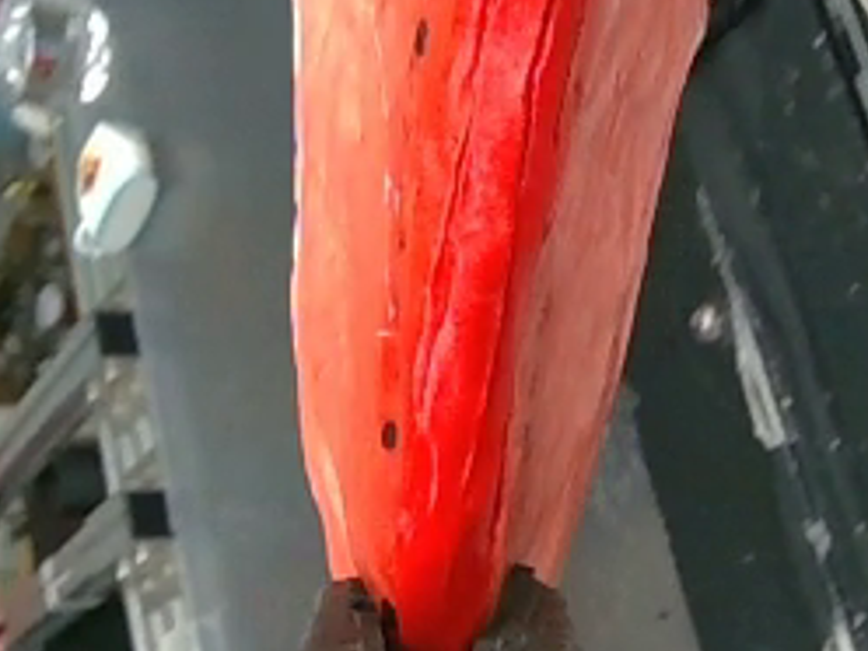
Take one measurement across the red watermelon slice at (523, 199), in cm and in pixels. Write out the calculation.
True span: about 3.4 cm
Edges: (300, 174), (648, 213)
Span in pixels = sqrt((648 - 300)^2 + (213 - 174)^2) = 350 px
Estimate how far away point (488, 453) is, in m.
0.116
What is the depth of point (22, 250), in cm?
222.9
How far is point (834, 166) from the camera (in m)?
0.418
